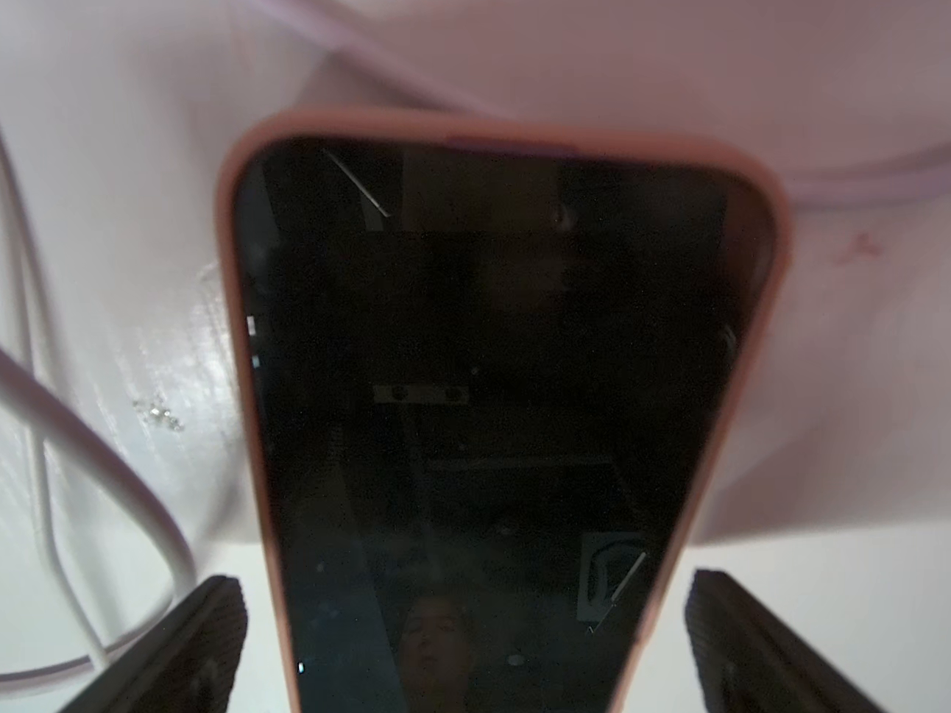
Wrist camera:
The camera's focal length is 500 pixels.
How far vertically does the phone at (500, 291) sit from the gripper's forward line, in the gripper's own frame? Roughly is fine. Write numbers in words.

up: two inches

